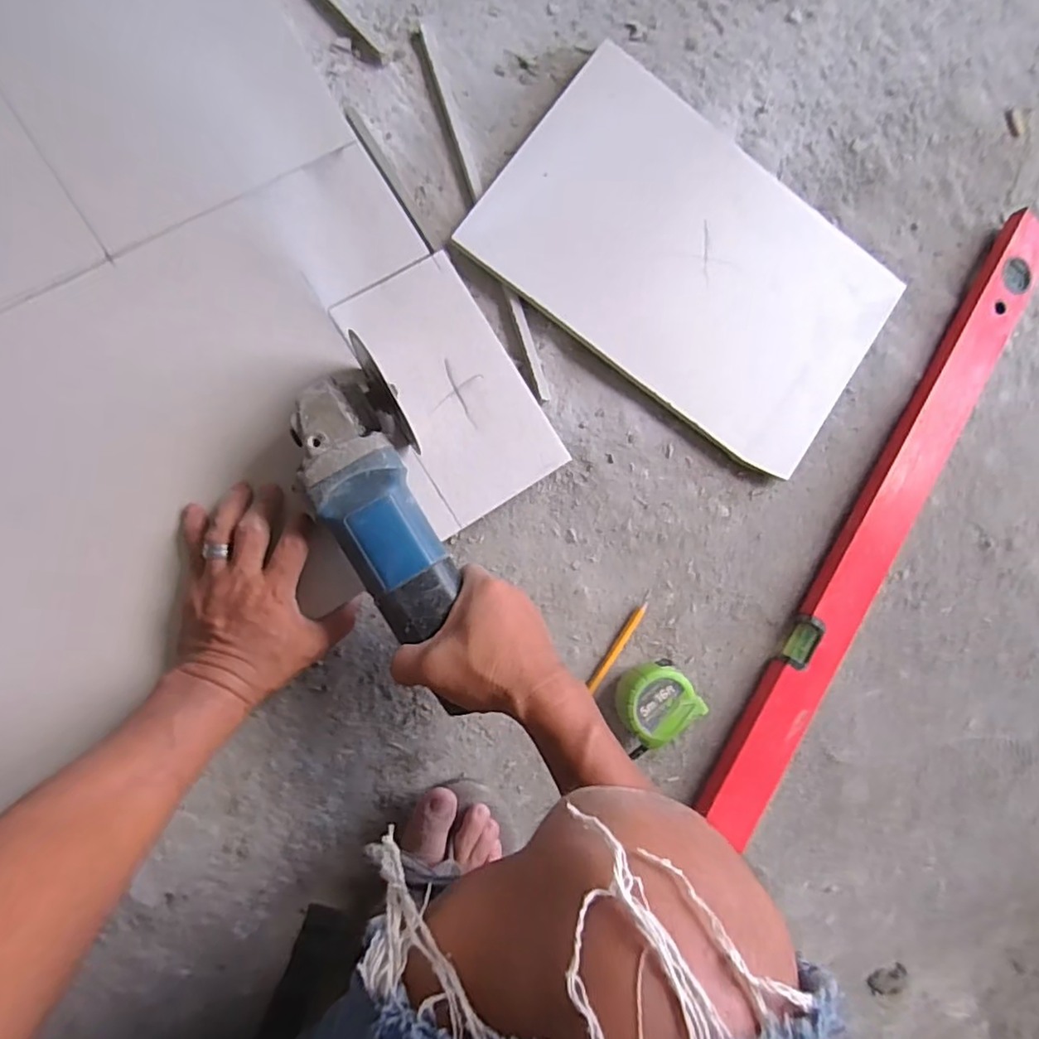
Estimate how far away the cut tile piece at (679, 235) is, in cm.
55.9
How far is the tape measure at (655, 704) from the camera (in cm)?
51.9
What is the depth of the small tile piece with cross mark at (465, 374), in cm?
49.3
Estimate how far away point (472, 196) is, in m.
0.532
